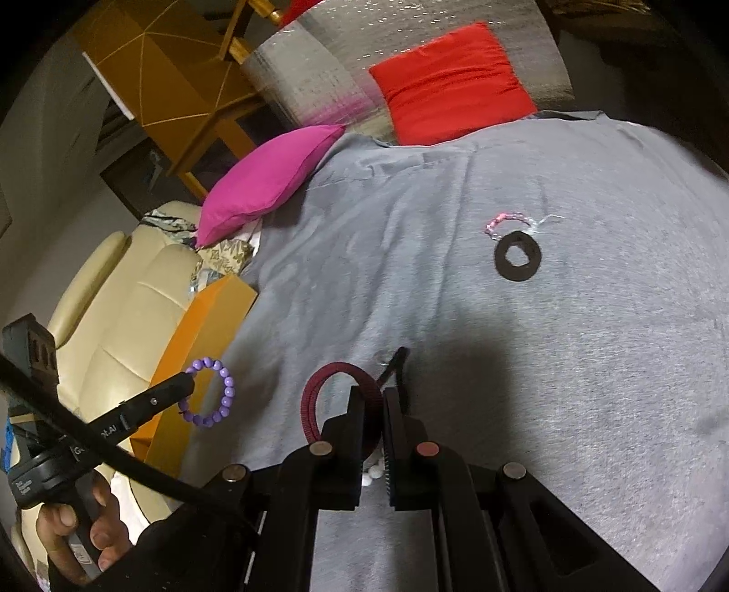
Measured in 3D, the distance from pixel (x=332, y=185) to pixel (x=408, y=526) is 59.3cm.
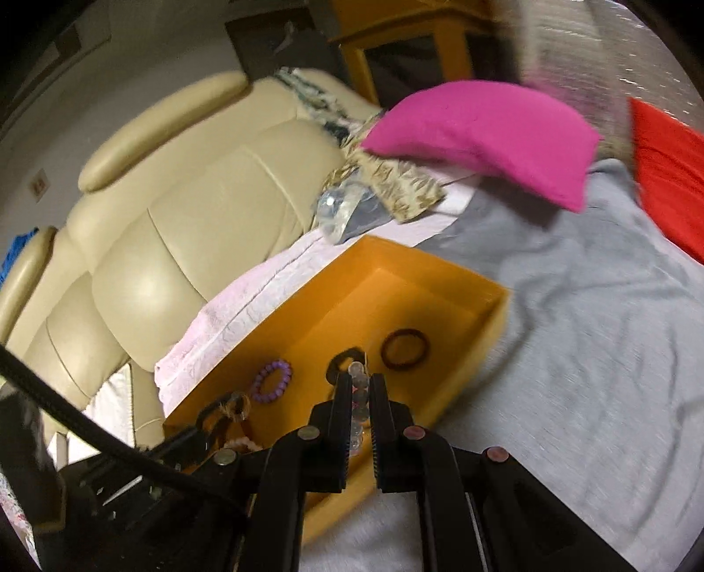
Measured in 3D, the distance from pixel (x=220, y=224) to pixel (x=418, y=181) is 37.1cm.
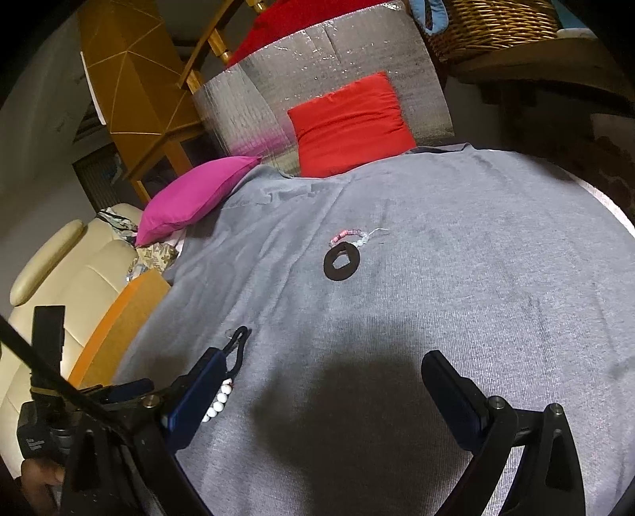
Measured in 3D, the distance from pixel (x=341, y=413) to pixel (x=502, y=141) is 107.8cm.
